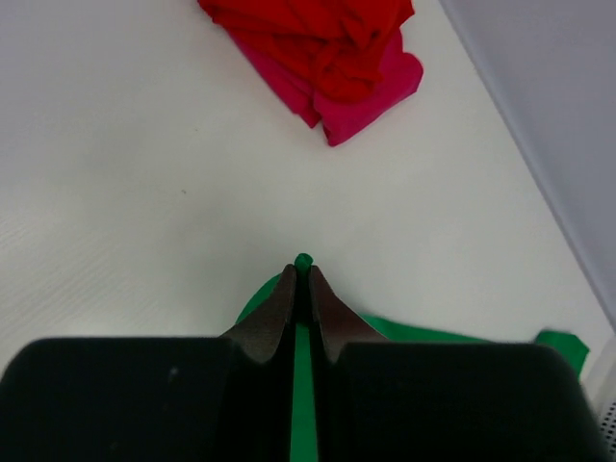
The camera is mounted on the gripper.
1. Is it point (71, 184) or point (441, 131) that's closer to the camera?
point (71, 184)
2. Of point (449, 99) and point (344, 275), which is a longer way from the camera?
point (449, 99)
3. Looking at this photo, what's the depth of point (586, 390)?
24 inches
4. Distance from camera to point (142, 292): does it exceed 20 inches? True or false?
false
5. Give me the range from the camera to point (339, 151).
18 inches
